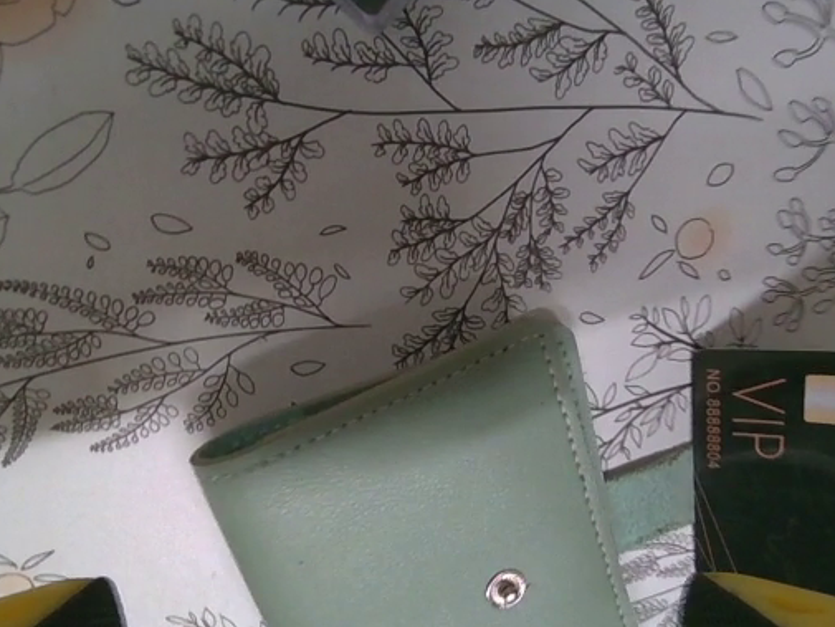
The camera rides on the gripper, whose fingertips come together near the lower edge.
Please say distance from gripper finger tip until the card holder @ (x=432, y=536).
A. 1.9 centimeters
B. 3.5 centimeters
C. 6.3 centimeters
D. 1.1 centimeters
B
